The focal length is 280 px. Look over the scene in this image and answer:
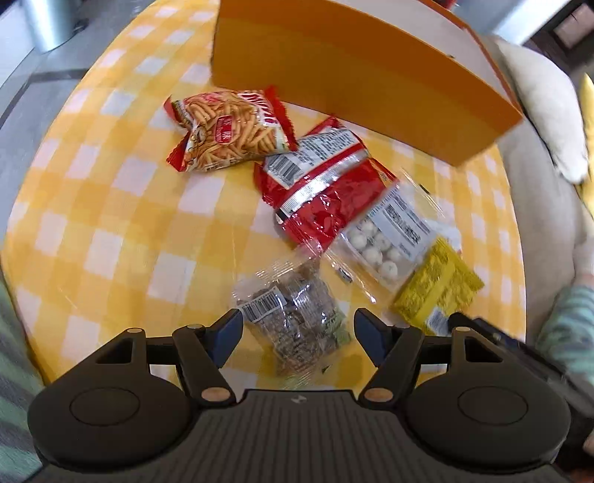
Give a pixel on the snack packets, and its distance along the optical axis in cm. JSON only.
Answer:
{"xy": [259, 308], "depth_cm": 17.4}

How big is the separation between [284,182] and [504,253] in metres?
0.28

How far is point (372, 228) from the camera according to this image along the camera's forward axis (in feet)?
0.67

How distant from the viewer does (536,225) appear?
1.288 ft

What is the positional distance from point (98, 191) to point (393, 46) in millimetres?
247

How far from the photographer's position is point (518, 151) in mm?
445

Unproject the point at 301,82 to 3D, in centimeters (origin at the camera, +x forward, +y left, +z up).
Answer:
(21.0, -0.2, 14.4)

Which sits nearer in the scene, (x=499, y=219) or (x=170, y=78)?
(x=170, y=78)

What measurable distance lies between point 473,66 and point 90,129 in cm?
44.1

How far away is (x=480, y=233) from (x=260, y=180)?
246mm

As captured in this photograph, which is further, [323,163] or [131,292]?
[323,163]

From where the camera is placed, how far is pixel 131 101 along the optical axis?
190mm

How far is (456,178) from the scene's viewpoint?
0.28 metres

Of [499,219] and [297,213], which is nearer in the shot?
[297,213]

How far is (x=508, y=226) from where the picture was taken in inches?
11.50

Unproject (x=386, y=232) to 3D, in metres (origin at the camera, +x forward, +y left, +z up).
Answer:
(0.204, -0.067, 0.012)

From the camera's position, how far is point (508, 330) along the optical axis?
0.25m

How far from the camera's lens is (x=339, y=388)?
18.5 centimetres
